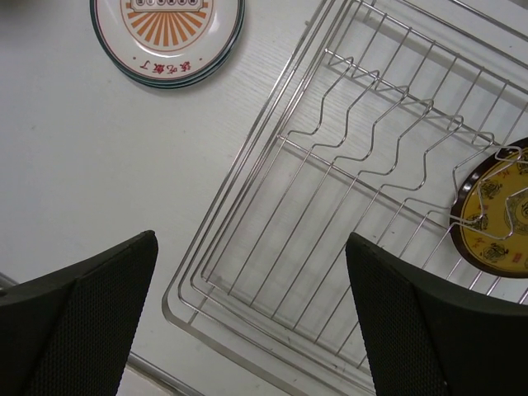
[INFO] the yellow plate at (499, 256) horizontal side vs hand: Right.
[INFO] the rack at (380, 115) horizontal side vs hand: Right.
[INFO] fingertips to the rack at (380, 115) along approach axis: 24.0 cm.
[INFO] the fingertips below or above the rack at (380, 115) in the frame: Below.
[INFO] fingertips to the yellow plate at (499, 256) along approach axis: 7.6 cm.
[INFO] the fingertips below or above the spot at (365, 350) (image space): Above.
